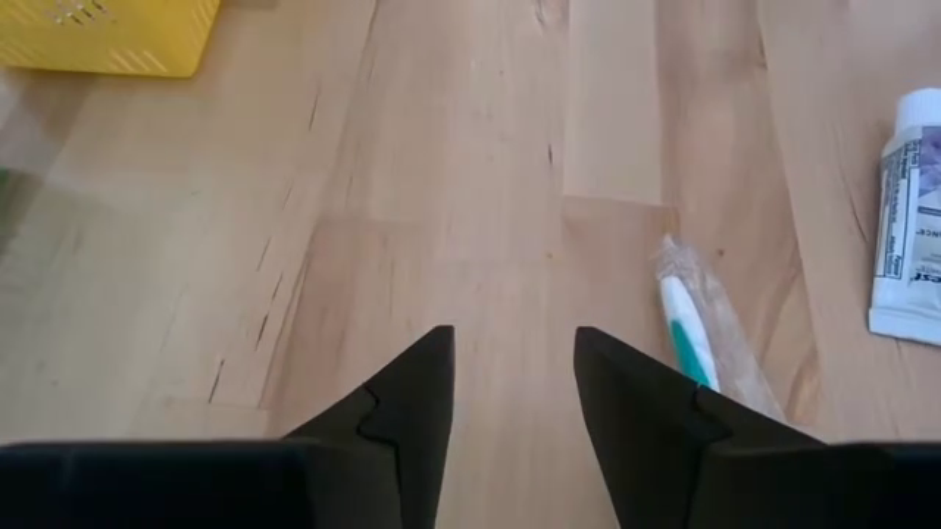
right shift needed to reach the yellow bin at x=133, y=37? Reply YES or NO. NO
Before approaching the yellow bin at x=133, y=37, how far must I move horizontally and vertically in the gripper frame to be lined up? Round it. 14 centimetres left and 8 centimetres up
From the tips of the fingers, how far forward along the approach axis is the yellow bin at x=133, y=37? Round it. 10 centimetres
